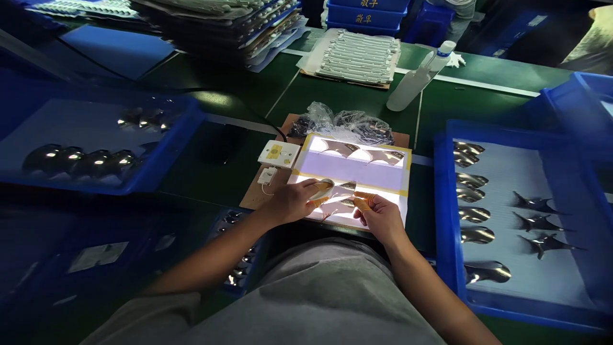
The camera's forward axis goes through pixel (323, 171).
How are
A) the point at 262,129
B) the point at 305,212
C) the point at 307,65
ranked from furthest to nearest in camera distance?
the point at 307,65
the point at 262,129
the point at 305,212

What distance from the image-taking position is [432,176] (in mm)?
442

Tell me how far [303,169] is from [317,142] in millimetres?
102

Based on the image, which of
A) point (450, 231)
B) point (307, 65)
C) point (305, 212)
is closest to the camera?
point (305, 212)

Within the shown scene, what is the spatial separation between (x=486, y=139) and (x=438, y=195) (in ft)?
1.037

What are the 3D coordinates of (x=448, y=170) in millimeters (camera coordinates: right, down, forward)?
(306, -2, 375)

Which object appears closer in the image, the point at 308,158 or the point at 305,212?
the point at 305,212

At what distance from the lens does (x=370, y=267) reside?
26.3 cm

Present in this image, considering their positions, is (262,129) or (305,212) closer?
(305,212)

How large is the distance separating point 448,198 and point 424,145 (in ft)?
0.780

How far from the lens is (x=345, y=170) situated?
0.404m

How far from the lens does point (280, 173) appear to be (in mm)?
419

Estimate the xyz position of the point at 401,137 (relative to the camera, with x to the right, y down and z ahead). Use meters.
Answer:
(0.245, -0.140, 0.479)

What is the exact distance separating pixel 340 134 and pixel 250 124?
28.6cm

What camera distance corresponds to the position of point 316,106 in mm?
409

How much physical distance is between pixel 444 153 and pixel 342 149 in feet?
0.904

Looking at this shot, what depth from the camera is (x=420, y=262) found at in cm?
24.5

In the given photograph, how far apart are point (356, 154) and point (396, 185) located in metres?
0.147

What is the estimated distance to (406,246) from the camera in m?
0.252

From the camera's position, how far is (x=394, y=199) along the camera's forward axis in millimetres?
371

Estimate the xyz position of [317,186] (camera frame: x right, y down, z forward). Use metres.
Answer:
(-0.010, 0.040, 0.296)

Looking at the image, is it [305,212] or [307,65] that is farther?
[307,65]

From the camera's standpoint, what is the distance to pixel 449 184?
363 mm
